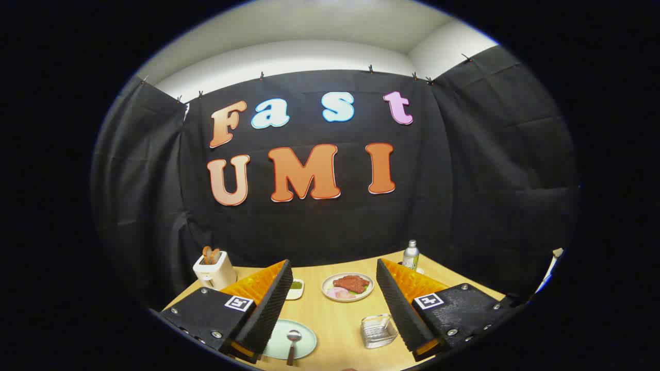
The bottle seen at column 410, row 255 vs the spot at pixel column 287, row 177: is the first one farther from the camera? no
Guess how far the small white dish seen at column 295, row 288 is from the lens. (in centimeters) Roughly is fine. Its depth is about 53 cm.
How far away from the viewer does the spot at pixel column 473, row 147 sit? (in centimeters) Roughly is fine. I'd say 66 cm.
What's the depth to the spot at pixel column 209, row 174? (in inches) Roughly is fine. Roughly 29 in.
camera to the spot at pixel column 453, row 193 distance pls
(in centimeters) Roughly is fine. I'd estimate 83 cm.
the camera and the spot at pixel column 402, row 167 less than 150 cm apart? yes
